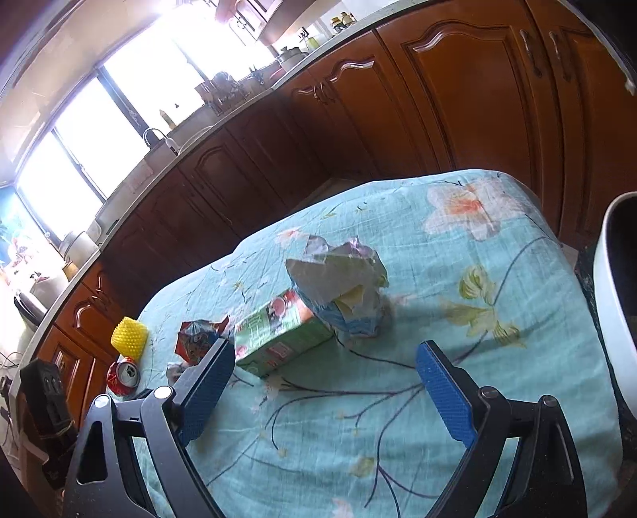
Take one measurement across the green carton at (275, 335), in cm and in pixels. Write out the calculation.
Actual span ≈ 5.2 cm
Endpoints: (258, 309), (291, 359)
Apparent span = √((291 - 258)² + (359 - 309)²) = 60 px
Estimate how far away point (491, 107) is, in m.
0.392
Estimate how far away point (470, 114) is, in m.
0.467
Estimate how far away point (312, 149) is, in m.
1.380
